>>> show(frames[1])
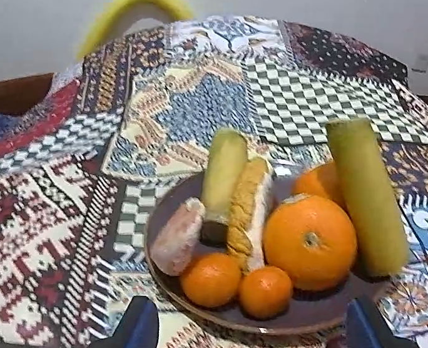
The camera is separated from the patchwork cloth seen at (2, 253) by 0.26 meters.
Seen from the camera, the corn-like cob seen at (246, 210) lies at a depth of 0.26 meters.
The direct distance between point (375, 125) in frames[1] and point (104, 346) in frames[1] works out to 0.44 meters.
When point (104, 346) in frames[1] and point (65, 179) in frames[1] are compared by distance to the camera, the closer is point (104, 346) in frames[1].
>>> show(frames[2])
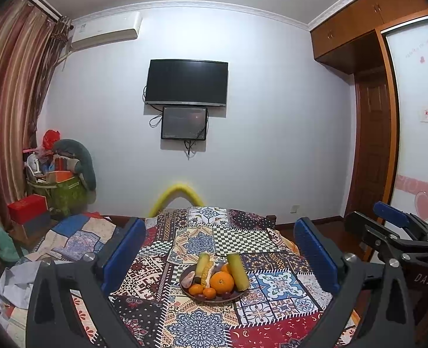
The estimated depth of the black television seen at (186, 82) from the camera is 1.43 meters.
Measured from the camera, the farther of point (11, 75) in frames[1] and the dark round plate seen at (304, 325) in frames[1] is point (11, 75) in frames[1].
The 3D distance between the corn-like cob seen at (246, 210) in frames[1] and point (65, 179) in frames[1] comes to 0.19 meters.
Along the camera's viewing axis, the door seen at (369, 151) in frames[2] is 1.50 meters out.
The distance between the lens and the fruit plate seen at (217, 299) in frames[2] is 0.38 meters.
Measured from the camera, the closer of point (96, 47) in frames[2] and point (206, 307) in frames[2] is point (206, 307) in frames[2].
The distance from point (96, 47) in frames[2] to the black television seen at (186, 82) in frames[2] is 1.20 meters.
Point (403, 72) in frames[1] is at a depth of 0.66 meters.
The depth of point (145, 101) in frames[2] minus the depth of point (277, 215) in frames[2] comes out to -0.45 meters.
